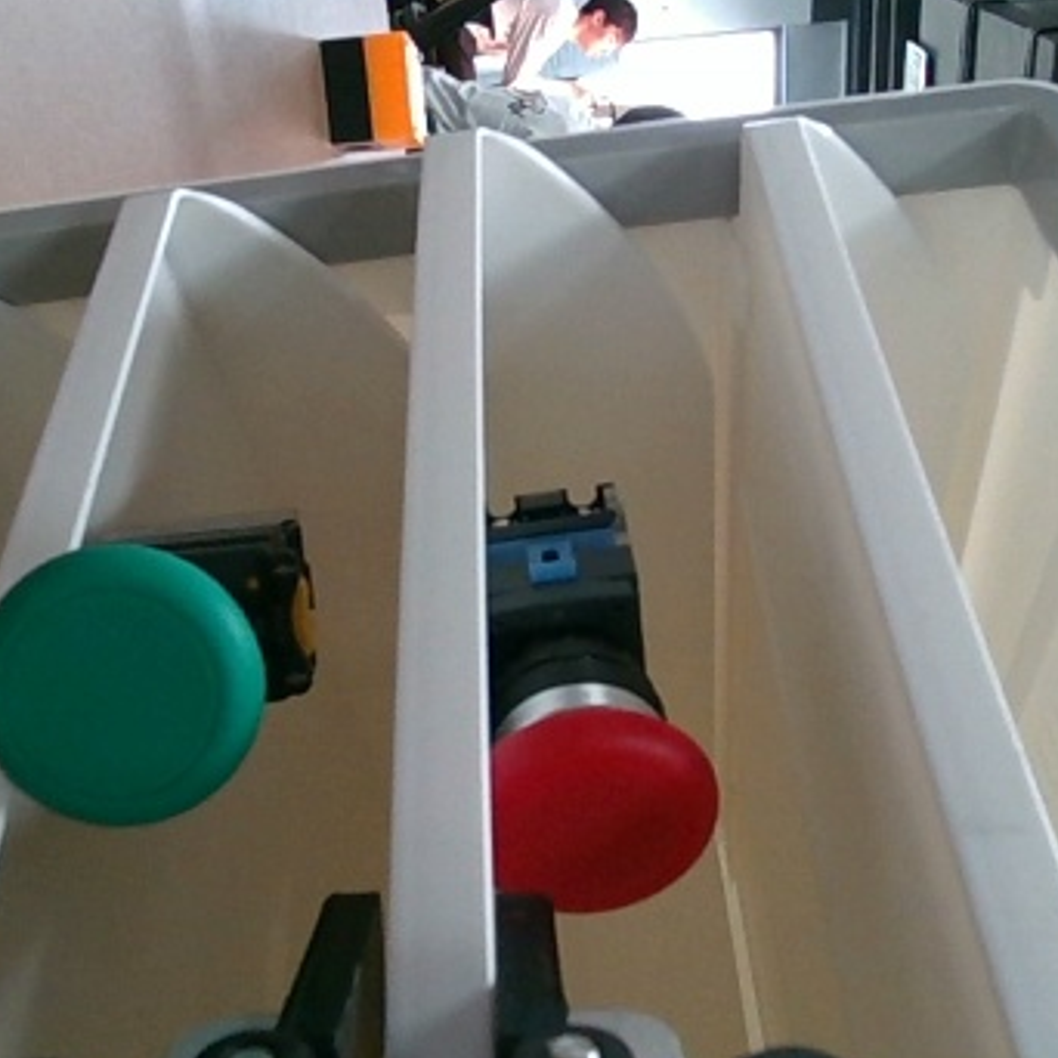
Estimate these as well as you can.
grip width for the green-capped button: 37 mm
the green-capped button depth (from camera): 157 mm
